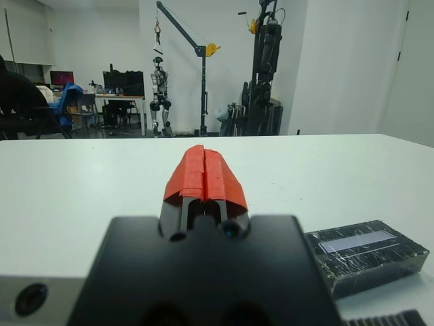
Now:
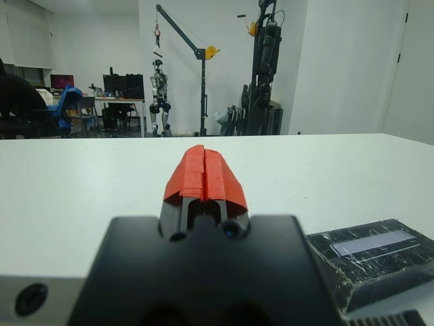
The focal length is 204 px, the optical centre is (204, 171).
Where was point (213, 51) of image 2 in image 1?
[213, 49]
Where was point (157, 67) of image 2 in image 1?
[158, 64]
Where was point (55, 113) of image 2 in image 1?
[56, 111]
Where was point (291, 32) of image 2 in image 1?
[291, 29]
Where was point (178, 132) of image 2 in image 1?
[178, 129]
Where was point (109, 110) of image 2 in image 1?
[109, 107]
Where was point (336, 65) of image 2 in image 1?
[336, 63]
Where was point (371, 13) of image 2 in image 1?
[371, 11]
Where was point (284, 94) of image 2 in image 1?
[284, 91]
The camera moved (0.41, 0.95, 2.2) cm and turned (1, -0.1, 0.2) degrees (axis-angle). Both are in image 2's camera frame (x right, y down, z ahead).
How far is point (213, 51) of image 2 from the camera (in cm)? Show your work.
In image 1: (213, 49)
Lens distortion: small
Without the rotation = (213, 49) rotated by (-1, 0.1, -0.2) degrees = (213, 54)
Disparity in y = 54 − 51 = 3 px, too small to triangulate
Estimated depth ≈ 220.7 cm
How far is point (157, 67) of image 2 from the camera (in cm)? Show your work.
In image 1: (158, 64)
Lens distortion: small
Without the rotation = (158, 64) rotated by (-1, 0.1, -0.2) degrees = (158, 69)
Disparity in y = 69 − 67 = 2 px, too small to triangulate
Estimated depth ≈ 235.5 cm
